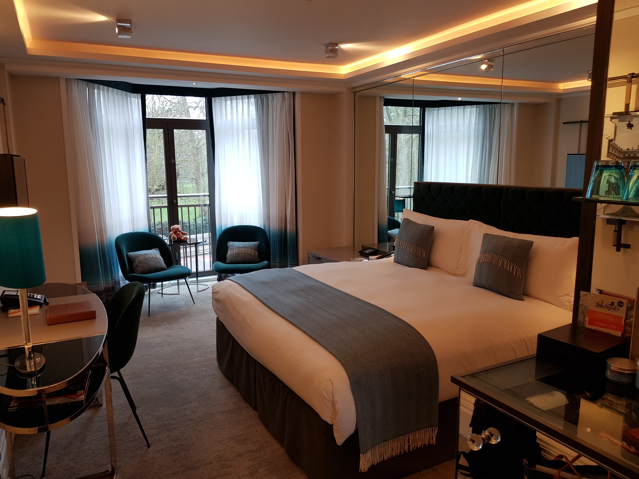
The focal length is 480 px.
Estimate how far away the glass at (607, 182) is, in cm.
120.0
